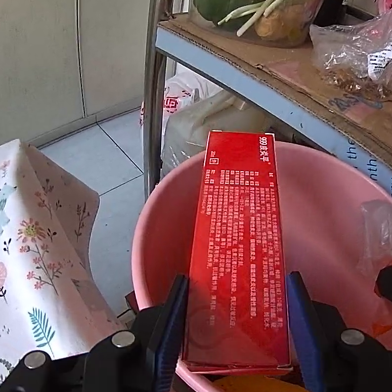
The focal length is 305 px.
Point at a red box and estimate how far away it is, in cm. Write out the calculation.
Location: (239, 250)
Opposite edges: (191, 250), (283, 250)
Apparent size = 283 − 191 = 92 px
Actual size ≈ 4.0 cm
Depth = focal length × actual size / apparent size = 305 × 4.0 / 92 = 13.3 cm
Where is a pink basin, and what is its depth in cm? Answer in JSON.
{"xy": [162, 216], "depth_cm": 20.5}
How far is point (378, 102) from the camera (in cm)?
31.1
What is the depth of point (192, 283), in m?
0.120
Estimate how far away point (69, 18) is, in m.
0.638
